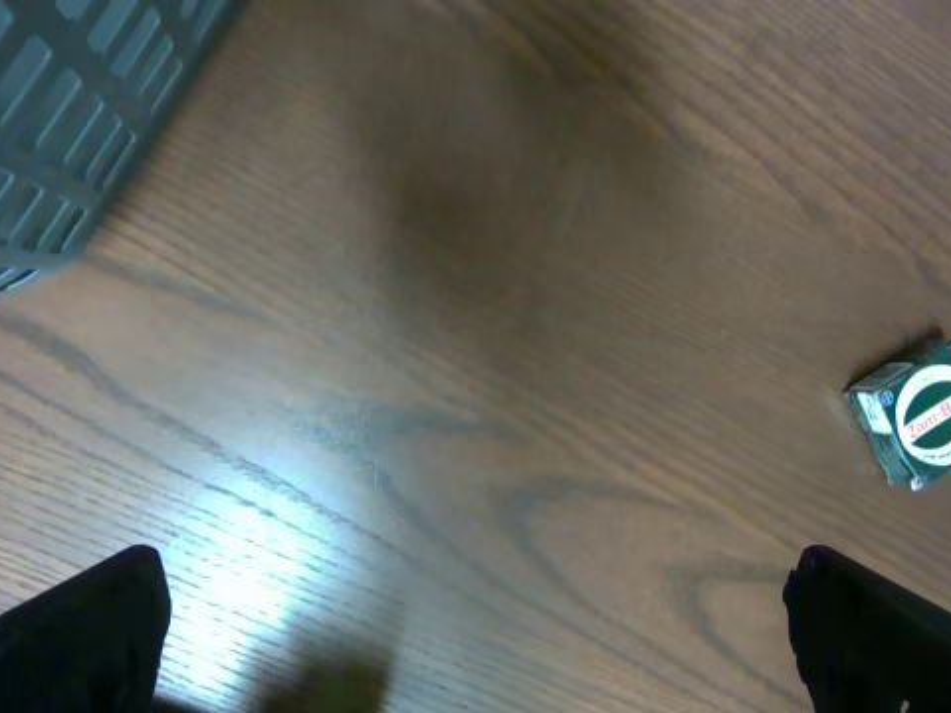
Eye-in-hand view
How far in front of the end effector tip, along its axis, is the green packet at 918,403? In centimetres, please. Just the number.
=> 23.4
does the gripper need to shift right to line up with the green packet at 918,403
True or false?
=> true
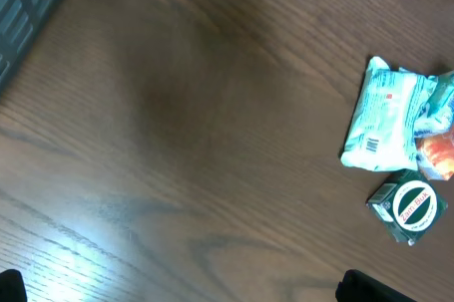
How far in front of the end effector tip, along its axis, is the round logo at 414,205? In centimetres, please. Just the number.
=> 23.3
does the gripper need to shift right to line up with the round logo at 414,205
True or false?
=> true
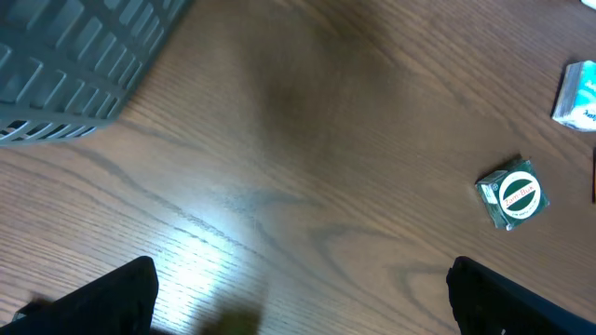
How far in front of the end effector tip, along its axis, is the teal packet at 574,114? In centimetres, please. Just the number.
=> 27.9
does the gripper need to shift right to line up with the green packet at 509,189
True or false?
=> true
